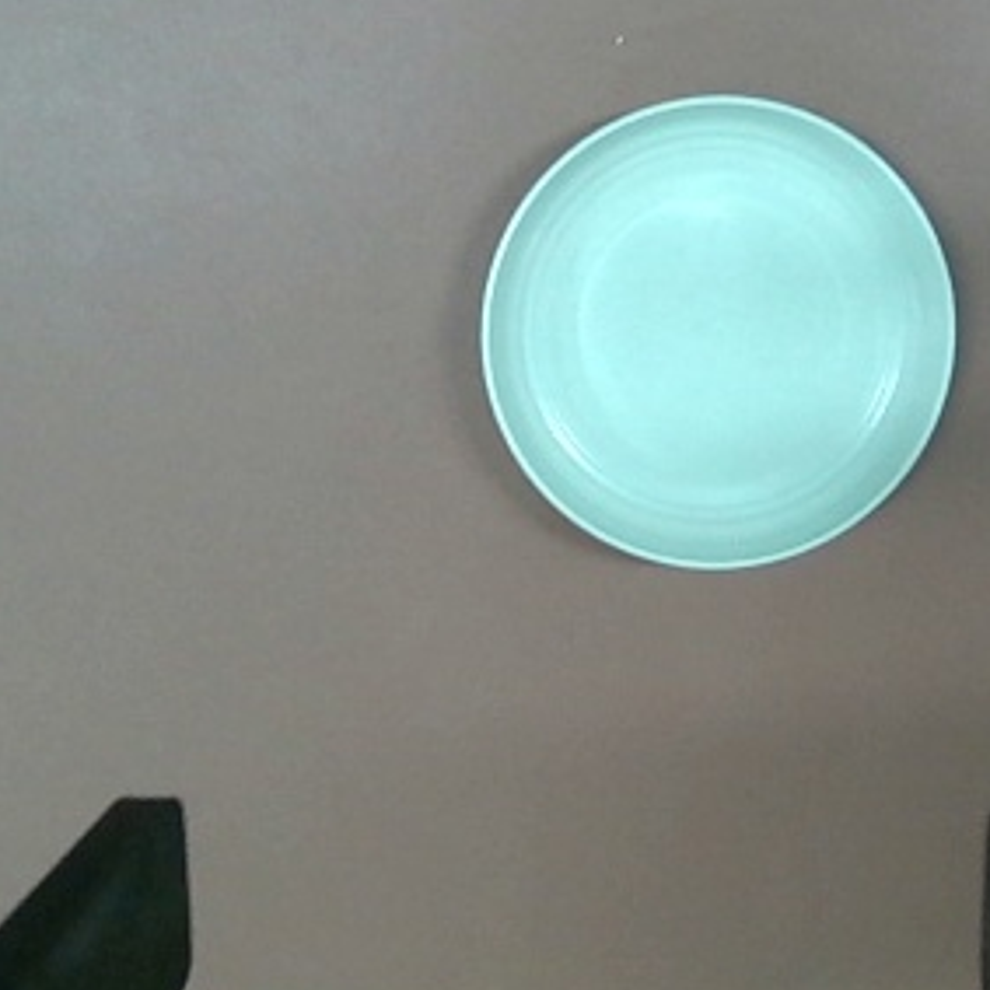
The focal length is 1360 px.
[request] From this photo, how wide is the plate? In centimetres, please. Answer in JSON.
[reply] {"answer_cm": 17.9}
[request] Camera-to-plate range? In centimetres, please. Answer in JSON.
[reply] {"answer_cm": 53.3}
